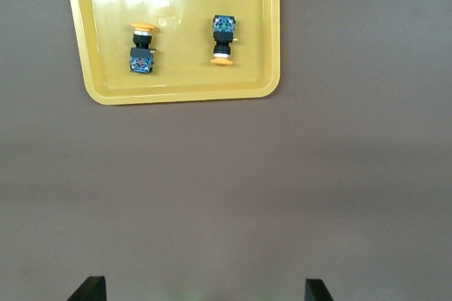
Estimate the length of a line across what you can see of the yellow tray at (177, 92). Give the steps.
True size ≈ 33.6 cm
Edges: (75, 28), (279, 27)
Apparent size = √((279 − 75)² + (28 − 27)²) = 204 px
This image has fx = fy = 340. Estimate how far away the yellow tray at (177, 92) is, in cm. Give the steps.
Distance = focal length × true size ÷ apparent size = 340 × 33.6 ÷ 204 = 56.0 cm
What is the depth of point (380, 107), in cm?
61.9
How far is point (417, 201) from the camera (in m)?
0.678
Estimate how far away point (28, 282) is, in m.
0.732
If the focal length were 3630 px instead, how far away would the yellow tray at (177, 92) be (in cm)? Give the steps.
Distance = focal length × true size ÷ apparent size = 3630 × 33.6 ÷ 204 = 597.9 cm
